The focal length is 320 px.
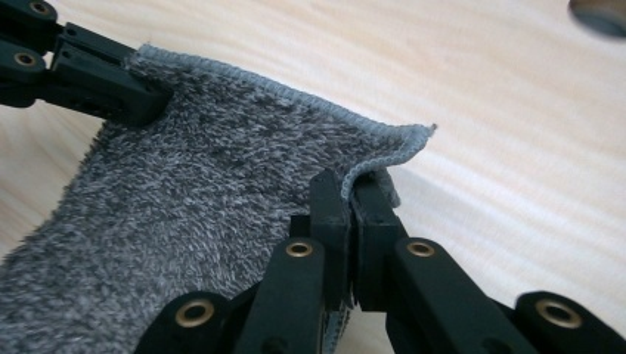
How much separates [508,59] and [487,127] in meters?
0.053

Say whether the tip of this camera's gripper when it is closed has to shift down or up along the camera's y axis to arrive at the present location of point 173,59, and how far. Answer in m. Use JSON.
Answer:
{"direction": "up", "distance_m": 0.046}

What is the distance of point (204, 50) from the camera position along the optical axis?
20.9 cm

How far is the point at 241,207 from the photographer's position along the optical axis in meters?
0.125

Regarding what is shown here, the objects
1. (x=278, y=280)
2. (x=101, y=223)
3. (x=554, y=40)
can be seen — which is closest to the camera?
(x=278, y=280)

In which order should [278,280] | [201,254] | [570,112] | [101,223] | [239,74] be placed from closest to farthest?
[278,280] → [239,74] → [201,254] → [101,223] → [570,112]

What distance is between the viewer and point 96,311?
0.132m

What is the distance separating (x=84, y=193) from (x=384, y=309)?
0.158m

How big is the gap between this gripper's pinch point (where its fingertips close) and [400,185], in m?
0.060

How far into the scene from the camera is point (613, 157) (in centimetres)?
16.0

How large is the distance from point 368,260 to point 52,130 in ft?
0.685

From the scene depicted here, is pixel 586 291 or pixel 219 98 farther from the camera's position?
pixel 586 291

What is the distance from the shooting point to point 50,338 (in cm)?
12.7

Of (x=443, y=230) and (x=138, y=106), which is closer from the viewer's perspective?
(x=138, y=106)

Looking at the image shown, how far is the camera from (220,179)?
128 mm

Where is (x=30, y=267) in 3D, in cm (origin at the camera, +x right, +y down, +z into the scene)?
(-13.1, 4.2, 14.8)

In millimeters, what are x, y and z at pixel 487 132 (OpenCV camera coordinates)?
(94, -24, 171)

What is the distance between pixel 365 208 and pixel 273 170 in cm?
4.3

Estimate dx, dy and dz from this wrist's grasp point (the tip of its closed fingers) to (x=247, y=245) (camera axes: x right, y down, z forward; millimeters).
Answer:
(-34, 20, 10)

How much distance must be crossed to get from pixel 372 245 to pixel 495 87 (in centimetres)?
15.5

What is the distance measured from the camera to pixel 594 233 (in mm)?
144

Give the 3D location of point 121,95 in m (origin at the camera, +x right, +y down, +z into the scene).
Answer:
(-0.068, -0.029, 0.113)

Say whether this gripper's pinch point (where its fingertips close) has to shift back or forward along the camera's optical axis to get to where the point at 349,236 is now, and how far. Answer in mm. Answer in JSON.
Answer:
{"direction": "back", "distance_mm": 33}

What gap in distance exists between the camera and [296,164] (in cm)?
10.8

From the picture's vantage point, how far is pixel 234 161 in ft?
0.402

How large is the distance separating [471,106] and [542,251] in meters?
0.082

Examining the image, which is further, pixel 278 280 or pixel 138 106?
pixel 138 106
